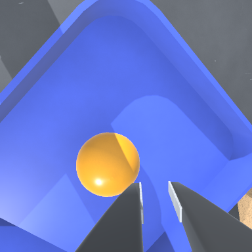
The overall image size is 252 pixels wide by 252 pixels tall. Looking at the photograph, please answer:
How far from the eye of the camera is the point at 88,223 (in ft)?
0.83

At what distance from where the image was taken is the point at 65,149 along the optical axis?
22.6 centimetres

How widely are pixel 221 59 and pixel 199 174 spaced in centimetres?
16.0

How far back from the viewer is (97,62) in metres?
0.21

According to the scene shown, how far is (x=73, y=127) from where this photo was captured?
221 mm

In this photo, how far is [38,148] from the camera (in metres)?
0.22

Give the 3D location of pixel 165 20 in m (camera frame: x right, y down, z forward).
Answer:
(0.035, -0.094, 0.165)

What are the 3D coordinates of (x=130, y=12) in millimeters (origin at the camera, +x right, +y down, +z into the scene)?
(4, -112, 186)

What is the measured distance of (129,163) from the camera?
0.18 meters

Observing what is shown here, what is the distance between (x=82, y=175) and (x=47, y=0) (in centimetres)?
17.5

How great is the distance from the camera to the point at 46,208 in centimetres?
23.9

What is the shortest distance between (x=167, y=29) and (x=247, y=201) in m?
0.26

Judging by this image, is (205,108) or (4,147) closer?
(4,147)

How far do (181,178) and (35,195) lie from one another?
0.624 ft

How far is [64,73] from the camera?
20.7 centimetres

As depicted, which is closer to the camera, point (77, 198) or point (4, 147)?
point (4, 147)

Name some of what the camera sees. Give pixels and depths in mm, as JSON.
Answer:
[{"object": "bin", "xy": [88, 97], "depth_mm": 216}, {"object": "ball", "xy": [108, 164], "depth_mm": 170}]
